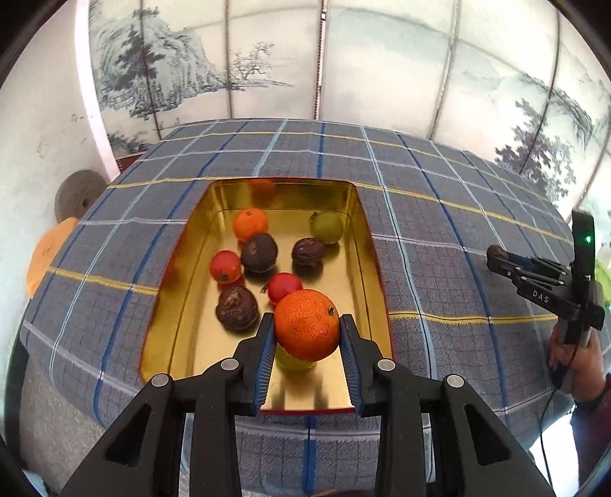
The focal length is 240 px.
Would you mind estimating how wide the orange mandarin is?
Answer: 29 millimetres.
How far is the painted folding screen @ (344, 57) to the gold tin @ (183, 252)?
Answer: 876 millimetres.
